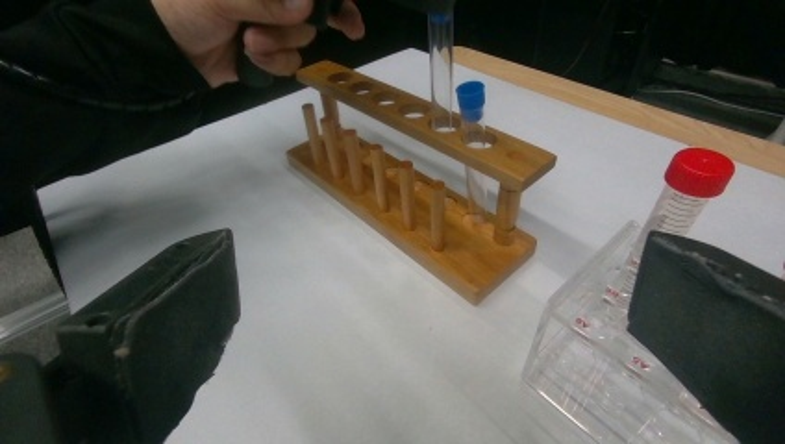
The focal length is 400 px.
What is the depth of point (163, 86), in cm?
26.6
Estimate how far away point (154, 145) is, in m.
0.306
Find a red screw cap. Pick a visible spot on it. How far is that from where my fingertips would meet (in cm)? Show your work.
Where the fingertips would meet: at (423, 244), depth ≈ 11.2 cm
Red screw cap: at (698, 172), depth ≈ 15.4 cm
Ahead = object depth - fingertip depth = 15.4 - 11.2 = 4.2 cm
Right of the fingertips ≈ 11.0 cm
Down from the fingertips ≈ -2.5 cm
Straight-line distance = √(ahead² + right² + down²) = √(4.2² + 11.0² + (-2.5)²) = 12.0 cm
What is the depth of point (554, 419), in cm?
21.0
